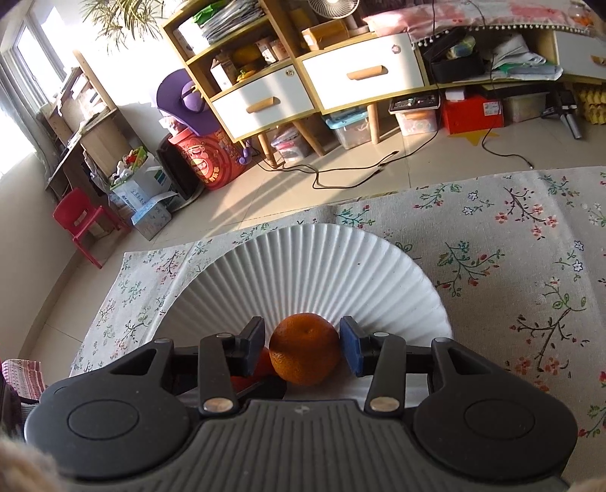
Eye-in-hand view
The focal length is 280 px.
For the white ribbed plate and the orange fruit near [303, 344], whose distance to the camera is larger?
the white ribbed plate

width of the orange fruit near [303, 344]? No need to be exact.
4 cm

